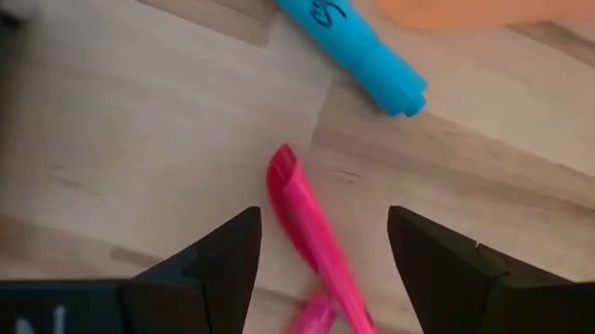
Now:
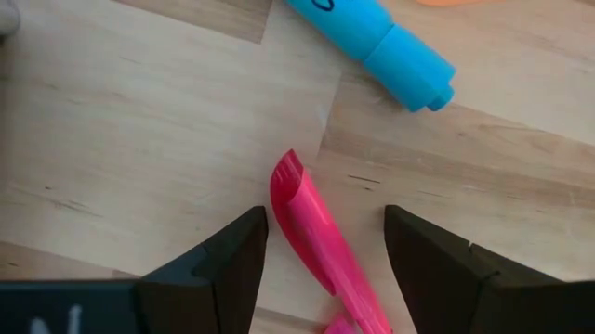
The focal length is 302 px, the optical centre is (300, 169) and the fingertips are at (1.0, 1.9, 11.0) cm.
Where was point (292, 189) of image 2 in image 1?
[286, 178]
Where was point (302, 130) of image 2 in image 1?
[295, 127]
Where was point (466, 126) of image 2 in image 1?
[434, 131]
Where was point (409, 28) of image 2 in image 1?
[392, 46]
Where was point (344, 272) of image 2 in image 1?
[327, 254]
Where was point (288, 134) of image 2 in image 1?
[282, 129]
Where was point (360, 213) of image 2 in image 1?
[343, 202]
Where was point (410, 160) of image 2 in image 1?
[387, 158]
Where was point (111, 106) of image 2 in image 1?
[118, 94]
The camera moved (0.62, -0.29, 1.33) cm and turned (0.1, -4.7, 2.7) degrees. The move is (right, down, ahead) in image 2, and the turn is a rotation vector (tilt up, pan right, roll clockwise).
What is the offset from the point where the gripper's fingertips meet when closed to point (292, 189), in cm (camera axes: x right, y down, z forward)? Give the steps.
In image 1: (286, 178)
Lens distortion: small
Without the rotation = (286, 178) rotated by (-0.1, 4.7, -2.7) degrees = (311, 179)
Disparity in x = 311 − 292 = 19 px
Pixels from centre = 311 − 300 = 11 px
Depth = (focal length × move right − pixels from centre × move ahead) / disparity = (302 × 0.62 − 11 × 1.33) / 19 = (187.24 − 14.63) / 19 = 172.61 / 19 = 9.1 cm
Right of the camera = (x − centre x) × depth / focal length = (292 − 300) × 9.1 / 302 = -0.2 cm
Down from the camera = (y − centre y) × depth / focal length = (189 − 169) × 9.1 / 302 = 0.6 cm
From the fingertips = (right, down, depth) − fingertips = (-0.2, 0.6, 9.1) − (1.0, 1.9, 11.0) = (-1.2, -1.3, -1.9) cm
Is that point where the fingertips would close? no
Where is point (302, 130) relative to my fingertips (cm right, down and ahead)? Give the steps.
In image 1: (295, 127)
Lens distortion: small
Without the rotation = (295, 127) rotated by (-0.1, 4.7, -2.7) degrees = (318, 127)
Disparity in x = 318 − 302 = 16 px
Pixels from centre = 318 − 300 = 18 px
Depth = (focal length × move right − pixels from centre × move ahead) / disparity = (302 × 0.62 − 18 × 1.33) / 16 = (187.24 − 23.94) / 16 = 163.3 / 16 = 10.2 cm
Right of the camera = (x − centre x) × depth / focal length = (302 − 300) × 10.2 / 302 = 0.1 cm
Down from the camera = (y − centre y) × depth / focal length = (130 − 169) × 10.2 / 302 = -1.3 cm
From the fingertips = (right, down, depth) − fingertips = (0.1, -1.3, 10.2) − (1.0, 1.9, 11.0) = (-0.9, -3.2, -0.8) cm
Is that point where the fingertips would close? no
